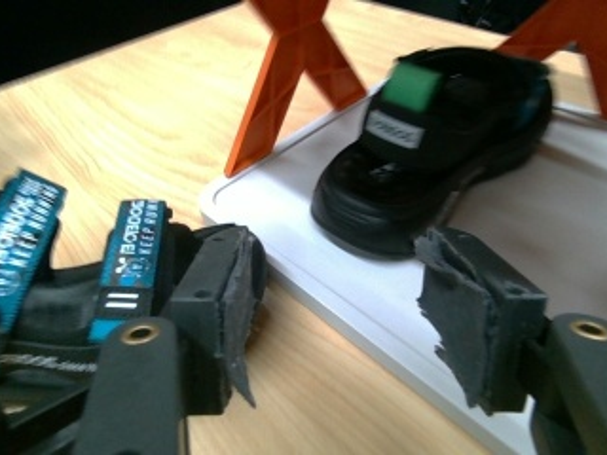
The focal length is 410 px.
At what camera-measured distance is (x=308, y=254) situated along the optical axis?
226mm

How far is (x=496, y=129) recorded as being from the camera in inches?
9.21

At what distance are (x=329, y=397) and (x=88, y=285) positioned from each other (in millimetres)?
110

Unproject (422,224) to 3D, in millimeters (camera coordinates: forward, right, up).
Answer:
(208, 60, 1)

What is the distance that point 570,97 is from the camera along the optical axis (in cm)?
34.2

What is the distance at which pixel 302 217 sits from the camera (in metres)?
0.247

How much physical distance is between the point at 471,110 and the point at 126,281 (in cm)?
16.8

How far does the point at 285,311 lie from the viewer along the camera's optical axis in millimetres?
211

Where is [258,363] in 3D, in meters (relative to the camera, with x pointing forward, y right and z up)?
(0.192, -0.021, -0.063)

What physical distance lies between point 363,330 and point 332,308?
0.018 m

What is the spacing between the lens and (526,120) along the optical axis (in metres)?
0.246

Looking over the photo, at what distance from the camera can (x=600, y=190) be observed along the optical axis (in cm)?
24.9

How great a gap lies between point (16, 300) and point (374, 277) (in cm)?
15.4

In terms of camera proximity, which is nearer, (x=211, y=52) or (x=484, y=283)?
(x=484, y=283)

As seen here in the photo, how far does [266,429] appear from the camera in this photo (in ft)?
0.562

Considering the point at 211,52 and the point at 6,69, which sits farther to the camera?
the point at 6,69

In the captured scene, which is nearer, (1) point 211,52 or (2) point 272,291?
(2) point 272,291
